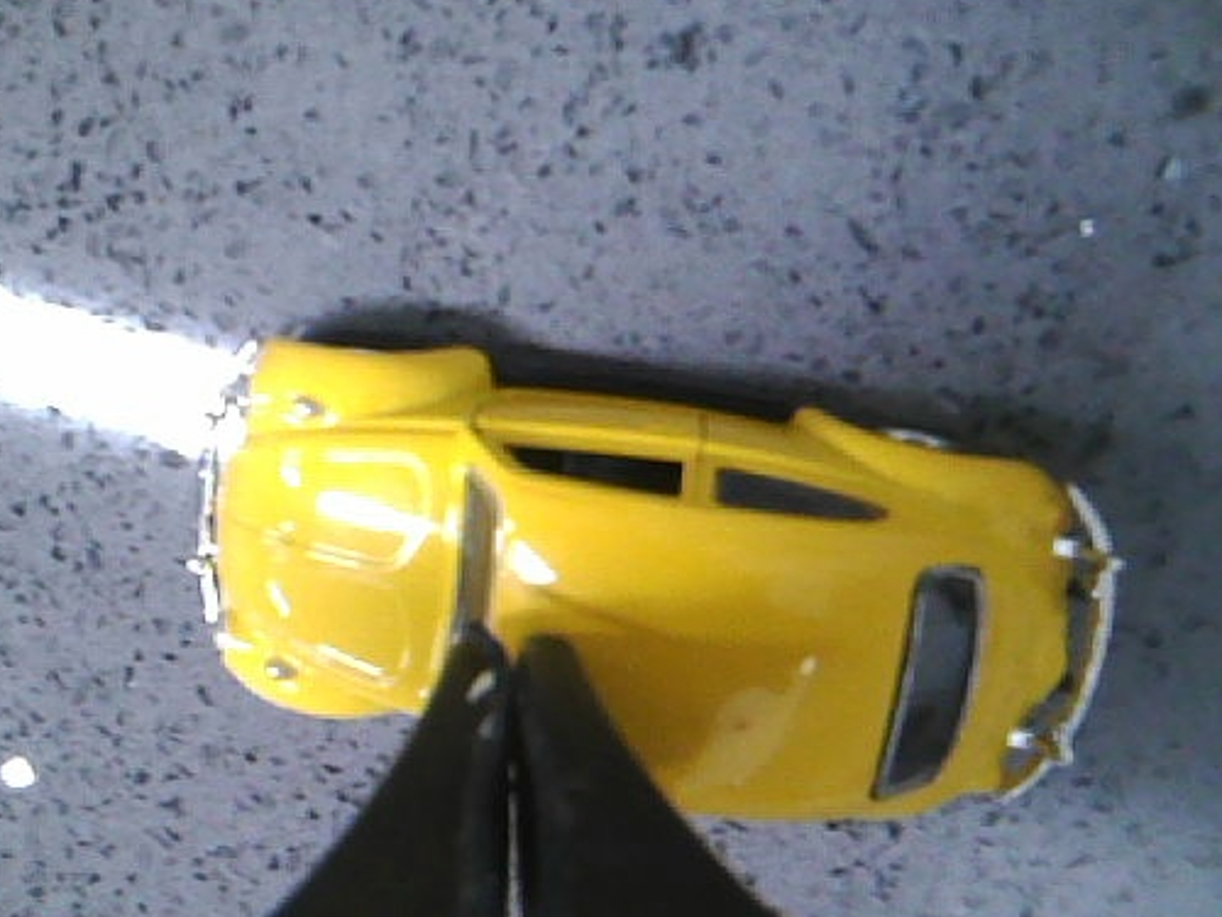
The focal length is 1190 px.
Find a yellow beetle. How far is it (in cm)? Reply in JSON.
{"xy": [658, 607], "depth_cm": 12.3}
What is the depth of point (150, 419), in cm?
16.8
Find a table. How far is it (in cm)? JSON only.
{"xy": [23, 556], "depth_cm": 17.5}
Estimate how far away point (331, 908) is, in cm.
7.2
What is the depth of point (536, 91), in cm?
15.1
